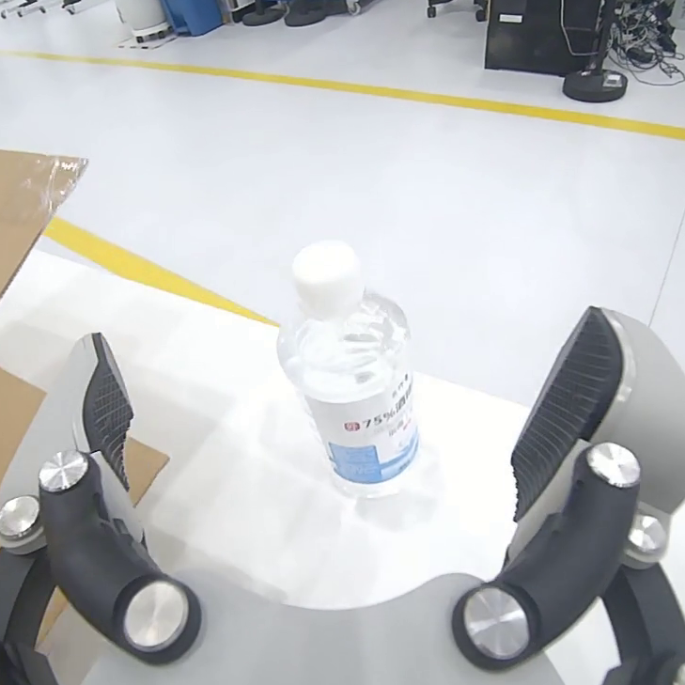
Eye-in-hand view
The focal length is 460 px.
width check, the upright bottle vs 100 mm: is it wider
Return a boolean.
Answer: false
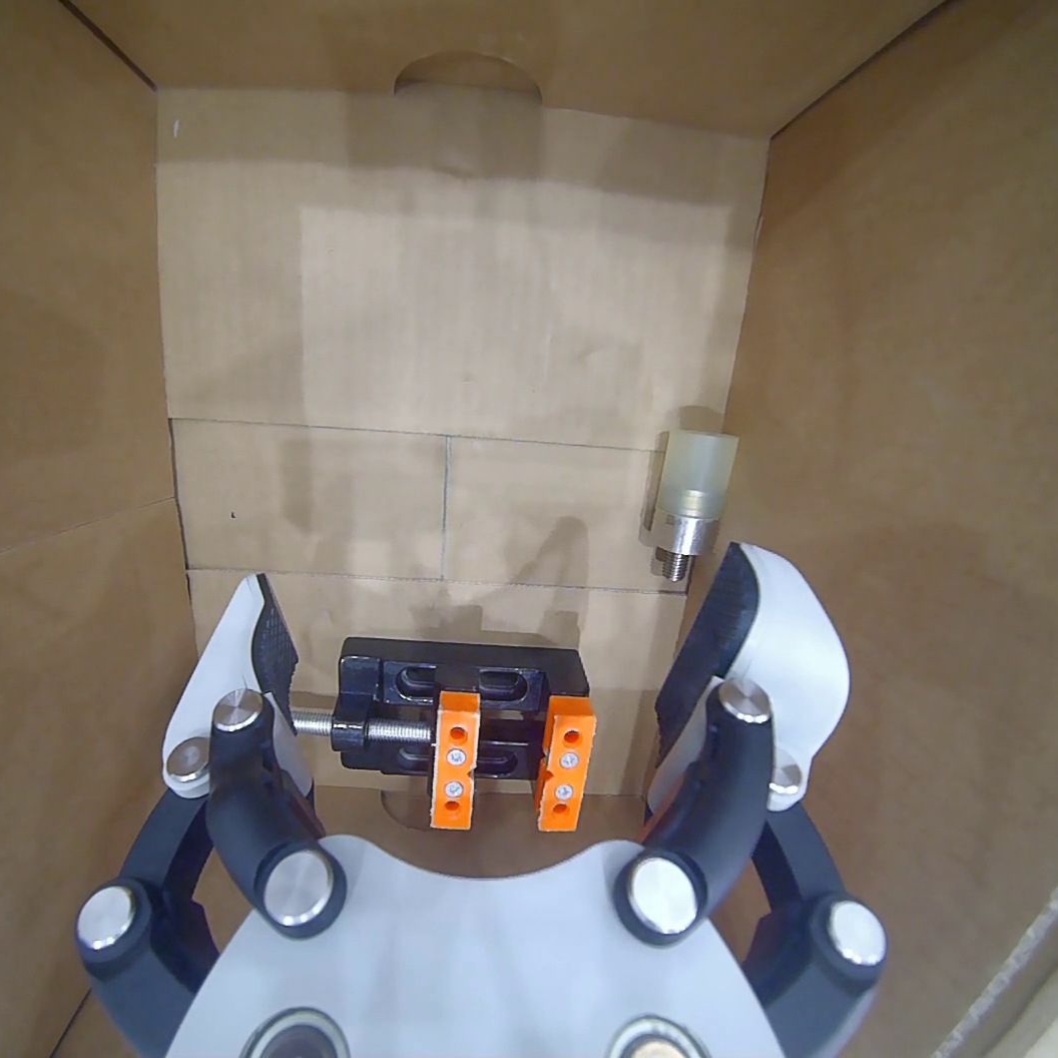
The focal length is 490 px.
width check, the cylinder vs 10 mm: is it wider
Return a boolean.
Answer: true
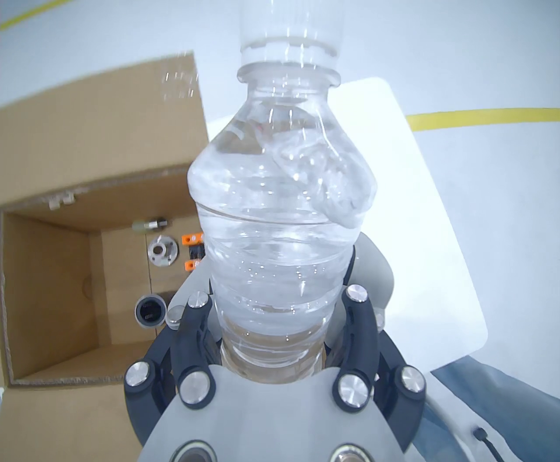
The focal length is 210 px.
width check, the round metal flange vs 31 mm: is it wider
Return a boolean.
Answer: true
